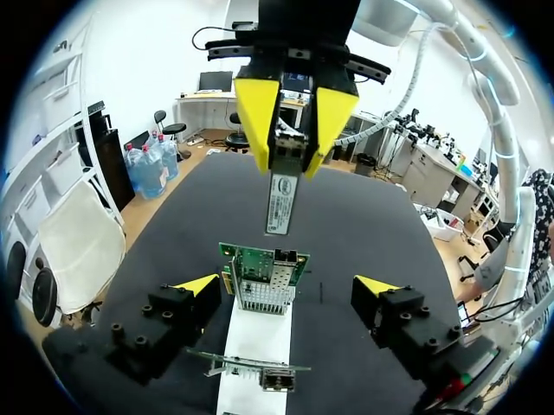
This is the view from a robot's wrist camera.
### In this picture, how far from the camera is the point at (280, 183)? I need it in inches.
4.1 inches

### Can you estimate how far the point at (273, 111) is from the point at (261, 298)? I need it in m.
0.171 metres

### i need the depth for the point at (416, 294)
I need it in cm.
6.5 centimetres

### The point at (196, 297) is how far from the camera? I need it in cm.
7.7 centimetres

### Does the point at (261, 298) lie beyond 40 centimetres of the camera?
No

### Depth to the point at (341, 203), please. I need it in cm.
43.1 centimetres

